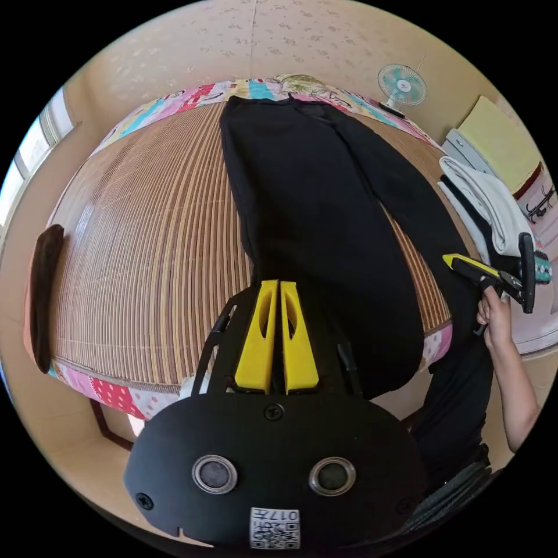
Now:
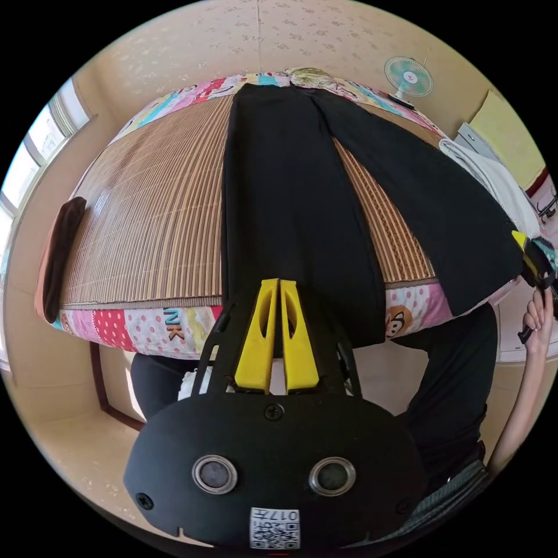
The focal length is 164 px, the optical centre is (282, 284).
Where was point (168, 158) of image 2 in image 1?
[153, 183]
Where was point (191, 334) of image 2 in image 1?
hidden
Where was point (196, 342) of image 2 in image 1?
hidden
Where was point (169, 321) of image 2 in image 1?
hidden
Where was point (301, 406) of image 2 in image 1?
on the gripper
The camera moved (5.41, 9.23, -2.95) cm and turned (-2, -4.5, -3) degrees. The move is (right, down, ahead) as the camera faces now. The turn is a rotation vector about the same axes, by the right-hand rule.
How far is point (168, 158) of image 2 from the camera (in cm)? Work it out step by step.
Same point in image 1: (153, 183)
Lens distortion: too large to triangulate
Estimated depth: about 29.8 cm
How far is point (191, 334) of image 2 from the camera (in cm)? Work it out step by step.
Same point in image 1: hidden, so can't triangulate
Estimated depth: about 21.2 cm
